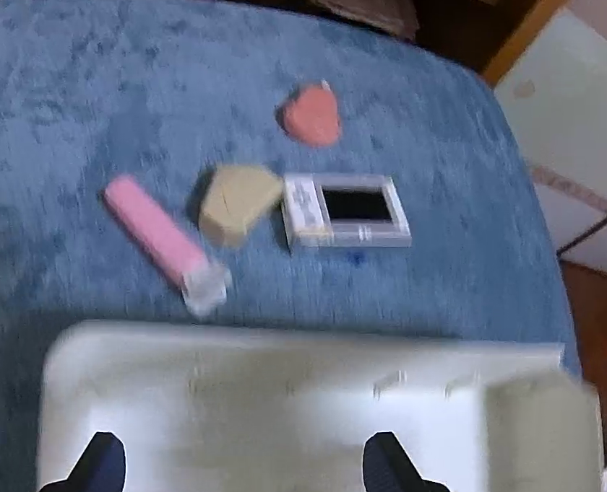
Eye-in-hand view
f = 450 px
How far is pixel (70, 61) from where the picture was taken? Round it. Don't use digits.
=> thirty-three centimetres
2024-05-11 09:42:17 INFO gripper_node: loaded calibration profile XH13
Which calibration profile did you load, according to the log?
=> XH13
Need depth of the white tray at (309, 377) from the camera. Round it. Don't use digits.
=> twenty-four centimetres
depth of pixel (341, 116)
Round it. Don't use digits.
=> thirty-nine centimetres
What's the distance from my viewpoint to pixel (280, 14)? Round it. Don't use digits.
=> forty-five centimetres
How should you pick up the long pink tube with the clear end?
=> Grip it gently across the middle of its pink body, with one finger on each long side.
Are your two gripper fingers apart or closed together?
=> They are apart, with a wide gap between them.
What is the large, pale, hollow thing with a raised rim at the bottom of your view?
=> A white tray or tub
